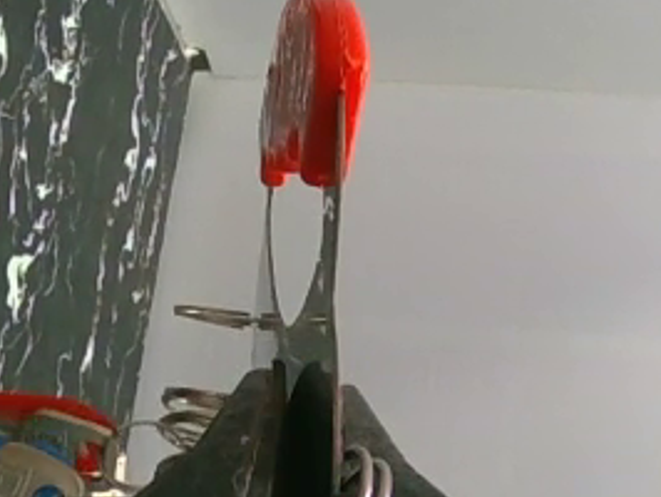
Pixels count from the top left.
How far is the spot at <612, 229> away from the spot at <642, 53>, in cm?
Around 15.2 centimetres, point to point.
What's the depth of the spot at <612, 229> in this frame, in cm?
The spot at <612, 229> sits about 83.5 centimetres away.
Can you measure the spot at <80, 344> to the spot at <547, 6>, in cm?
About 45.4 centimetres.
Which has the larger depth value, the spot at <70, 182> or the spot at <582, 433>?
The spot at <582, 433> is the farther one.
